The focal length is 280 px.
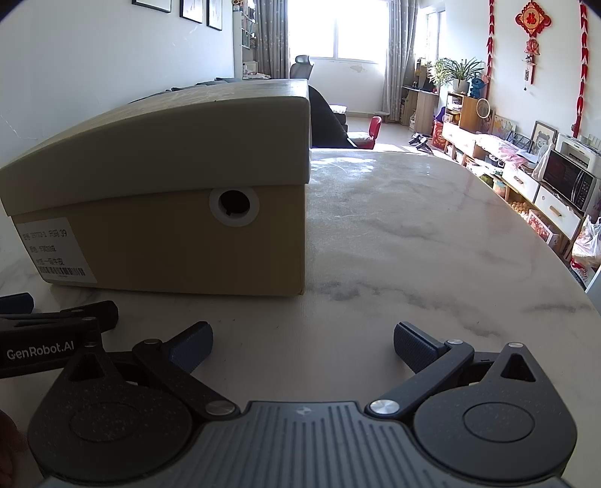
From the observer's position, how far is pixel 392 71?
3.584 meters

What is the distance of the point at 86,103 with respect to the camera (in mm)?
774

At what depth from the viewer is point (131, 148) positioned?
0.111 m

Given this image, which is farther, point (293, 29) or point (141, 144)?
point (293, 29)

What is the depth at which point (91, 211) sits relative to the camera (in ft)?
0.437

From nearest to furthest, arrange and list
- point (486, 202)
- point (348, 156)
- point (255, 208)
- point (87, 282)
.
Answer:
point (255, 208) < point (87, 282) < point (486, 202) < point (348, 156)

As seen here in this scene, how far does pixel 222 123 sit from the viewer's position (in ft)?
0.354

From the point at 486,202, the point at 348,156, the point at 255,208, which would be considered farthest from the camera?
the point at 348,156

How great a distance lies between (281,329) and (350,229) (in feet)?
0.377

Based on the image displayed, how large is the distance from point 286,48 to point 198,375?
4678 mm

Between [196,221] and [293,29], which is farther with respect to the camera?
[293,29]

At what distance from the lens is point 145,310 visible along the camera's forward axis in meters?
0.155

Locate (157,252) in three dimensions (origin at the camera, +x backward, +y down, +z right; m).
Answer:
(-0.150, -0.005, -0.085)

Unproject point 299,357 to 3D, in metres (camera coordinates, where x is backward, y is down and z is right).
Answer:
(-0.134, 0.048, -0.001)

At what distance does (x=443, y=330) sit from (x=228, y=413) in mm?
134

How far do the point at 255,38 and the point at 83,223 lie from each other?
15.223ft

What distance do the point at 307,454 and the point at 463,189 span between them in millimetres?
369

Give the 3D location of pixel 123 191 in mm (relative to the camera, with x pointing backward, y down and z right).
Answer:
(-125, -37, -95)

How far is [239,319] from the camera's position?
153mm

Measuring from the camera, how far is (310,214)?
0.813 feet

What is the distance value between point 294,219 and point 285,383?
0.079 m

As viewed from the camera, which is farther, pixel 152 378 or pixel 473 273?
pixel 473 273

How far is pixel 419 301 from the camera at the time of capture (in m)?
0.165
